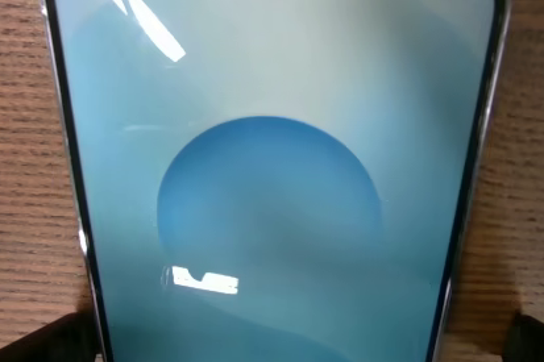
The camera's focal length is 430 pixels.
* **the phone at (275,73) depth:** 7.1 centimetres.
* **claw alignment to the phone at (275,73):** Left by 0.4 centimetres, then up by 5.8 centimetres.
